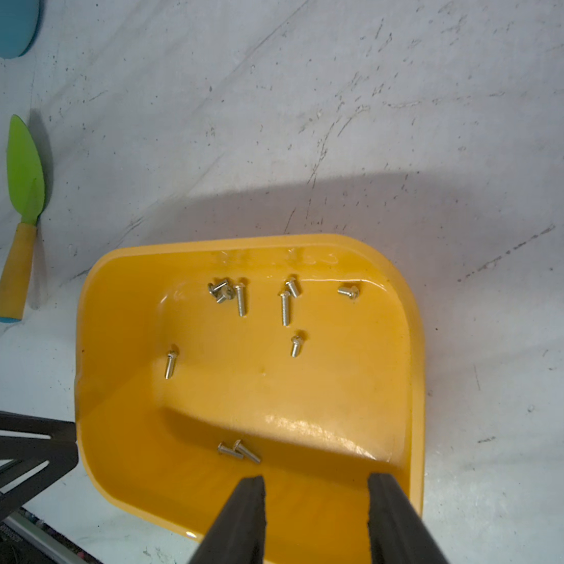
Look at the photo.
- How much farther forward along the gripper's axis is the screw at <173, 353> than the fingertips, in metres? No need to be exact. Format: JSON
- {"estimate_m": 0.19}
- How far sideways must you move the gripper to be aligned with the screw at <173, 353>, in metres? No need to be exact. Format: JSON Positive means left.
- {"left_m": 0.12}
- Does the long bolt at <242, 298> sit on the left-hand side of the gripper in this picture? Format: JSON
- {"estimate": true}
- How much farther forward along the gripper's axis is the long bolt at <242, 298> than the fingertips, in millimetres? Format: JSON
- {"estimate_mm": 181}
